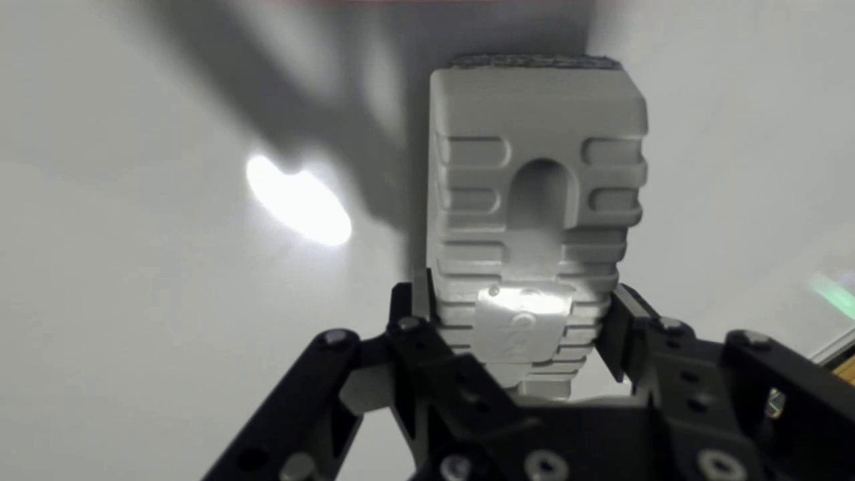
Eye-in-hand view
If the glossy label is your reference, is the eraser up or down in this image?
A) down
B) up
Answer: B)
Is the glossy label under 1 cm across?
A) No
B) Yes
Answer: A)
